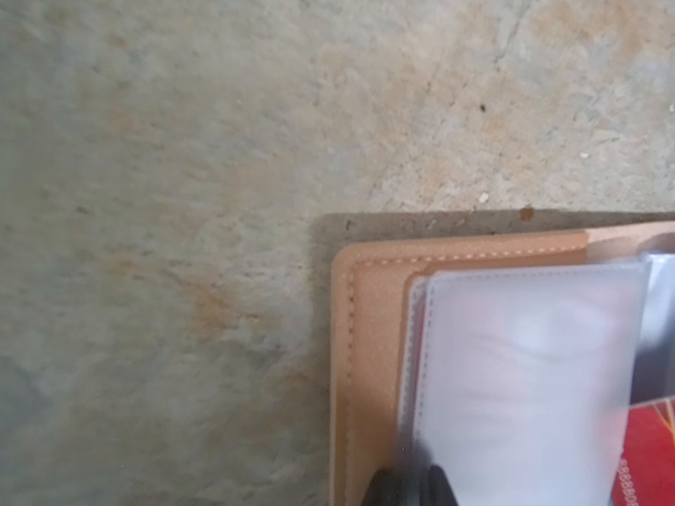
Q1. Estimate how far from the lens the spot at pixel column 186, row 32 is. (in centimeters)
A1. I'd estimate 7.2 centimeters.

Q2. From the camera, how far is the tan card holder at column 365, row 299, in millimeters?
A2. 86 millimeters.

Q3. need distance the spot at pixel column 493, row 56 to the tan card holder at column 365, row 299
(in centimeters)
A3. I'd say 5.2 centimeters.

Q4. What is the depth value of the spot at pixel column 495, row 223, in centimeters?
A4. That's 9.2 centimeters.

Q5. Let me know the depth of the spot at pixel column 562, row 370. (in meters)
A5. Roughly 0.096 meters.

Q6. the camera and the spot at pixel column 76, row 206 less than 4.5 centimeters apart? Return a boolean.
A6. False

